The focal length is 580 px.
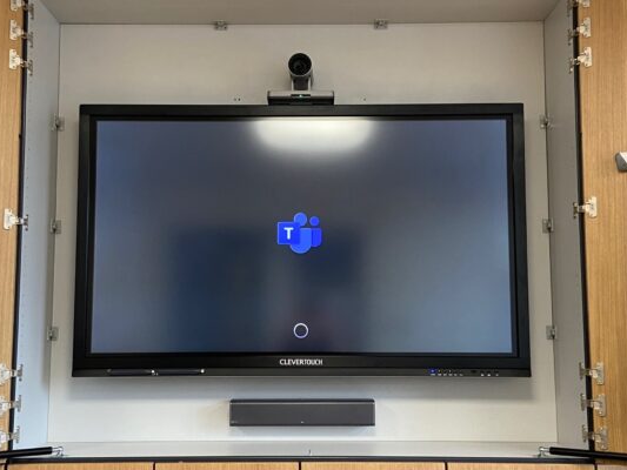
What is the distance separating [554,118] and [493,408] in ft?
4.41

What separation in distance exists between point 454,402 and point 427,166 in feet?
3.52

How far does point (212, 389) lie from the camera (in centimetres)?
261

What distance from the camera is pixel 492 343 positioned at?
253 centimetres

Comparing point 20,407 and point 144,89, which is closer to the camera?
point 20,407

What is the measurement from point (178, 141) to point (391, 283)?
1.15m

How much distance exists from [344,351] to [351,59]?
4.55 feet

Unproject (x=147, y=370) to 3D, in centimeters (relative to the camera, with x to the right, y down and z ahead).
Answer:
(-72, 59, 250)

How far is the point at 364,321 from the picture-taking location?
2540mm

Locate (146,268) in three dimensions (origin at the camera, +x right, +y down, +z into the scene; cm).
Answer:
(-74, 15, 255)

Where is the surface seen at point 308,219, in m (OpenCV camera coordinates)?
(-0.02, -0.07, 2.57)

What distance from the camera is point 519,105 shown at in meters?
2.60

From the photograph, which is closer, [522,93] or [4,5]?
[4,5]

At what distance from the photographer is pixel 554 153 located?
2630 mm

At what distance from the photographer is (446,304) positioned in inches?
100

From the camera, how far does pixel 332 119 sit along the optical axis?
103 inches

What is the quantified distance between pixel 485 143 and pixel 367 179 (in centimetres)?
55

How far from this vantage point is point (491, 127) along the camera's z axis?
8.55 feet

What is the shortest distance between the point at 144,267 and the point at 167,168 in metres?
0.45

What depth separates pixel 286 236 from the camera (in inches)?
101
